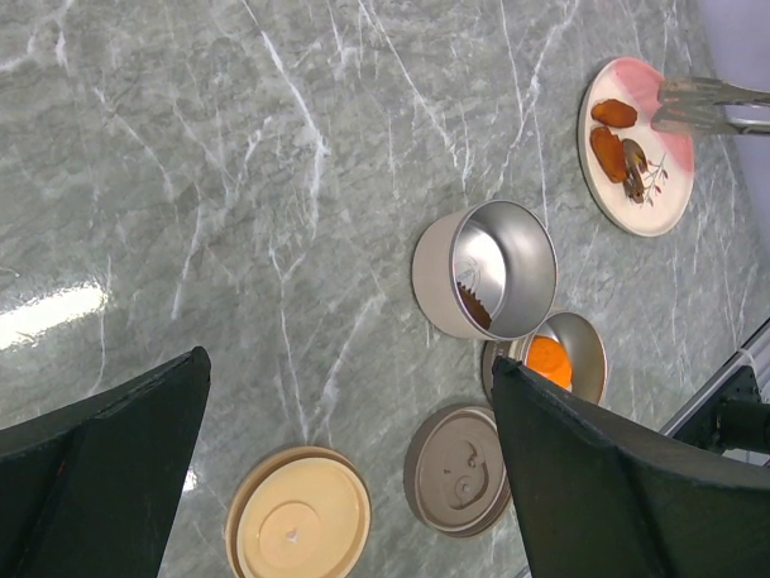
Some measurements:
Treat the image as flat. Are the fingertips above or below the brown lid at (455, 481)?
above
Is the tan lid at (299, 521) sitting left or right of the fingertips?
left
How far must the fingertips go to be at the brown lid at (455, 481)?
33.3 cm
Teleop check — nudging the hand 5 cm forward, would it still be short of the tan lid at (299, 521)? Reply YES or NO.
NO
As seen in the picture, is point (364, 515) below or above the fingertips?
below
